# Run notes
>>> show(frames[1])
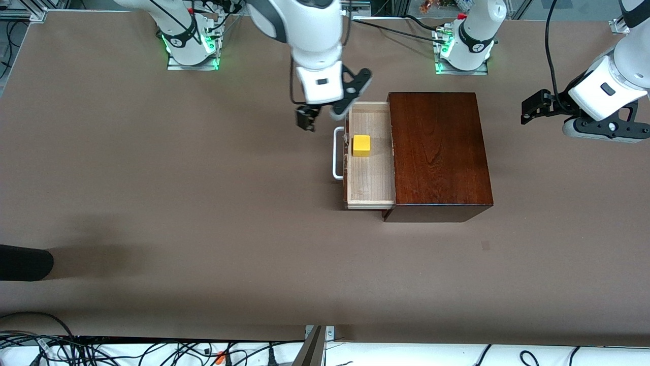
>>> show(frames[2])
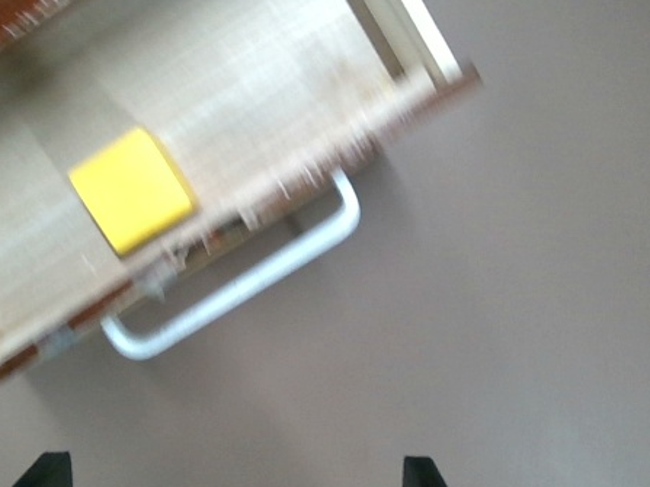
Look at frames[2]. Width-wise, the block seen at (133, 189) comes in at 5.1 centimetres.
